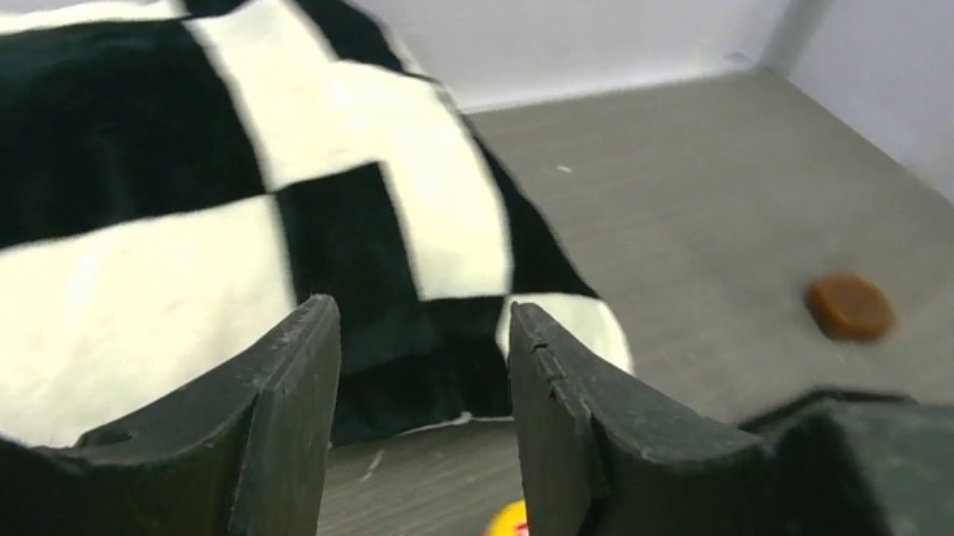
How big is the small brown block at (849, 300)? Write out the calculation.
Real size ≈ 5.3 cm
Endpoints: (849, 274), (849, 341)
Size in the image = 341 - 274 = 67 px
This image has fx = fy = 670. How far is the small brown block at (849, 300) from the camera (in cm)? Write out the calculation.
Depth = focal length * real size / size in the image = 670 * 5.3 / 67 = 53.0 cm
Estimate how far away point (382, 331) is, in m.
0.345
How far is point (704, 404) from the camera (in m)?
0.479
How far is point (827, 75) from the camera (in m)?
0.836
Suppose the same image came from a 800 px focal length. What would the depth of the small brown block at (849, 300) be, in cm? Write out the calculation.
Depth = focal length * real size / size in the image = 800 * 5.3 / 67 = 63.3 cm
